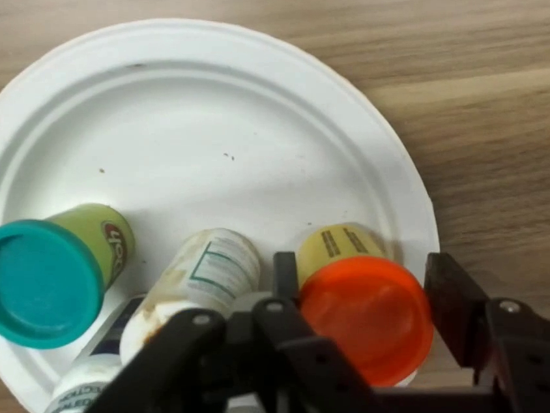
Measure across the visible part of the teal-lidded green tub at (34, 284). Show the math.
Physical size ≈ 4.8 cm
Edges: (40, 219), (70, 342)
Size in the image = √((70 - 40)² + (342 - 219)²) = 127 px
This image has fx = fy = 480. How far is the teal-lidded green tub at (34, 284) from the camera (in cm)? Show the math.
Distance = focal length · physical size / size in the image = 480 · 4.8 / 127 = 18.1 cm
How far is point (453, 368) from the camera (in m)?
0.241
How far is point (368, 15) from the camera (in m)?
0.195
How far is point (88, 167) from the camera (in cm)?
21.9
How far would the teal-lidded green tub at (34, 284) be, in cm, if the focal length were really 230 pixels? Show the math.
Distance = focal length · physical size / size in the image = 230 · 4.8 / 127 = 8.7 cm
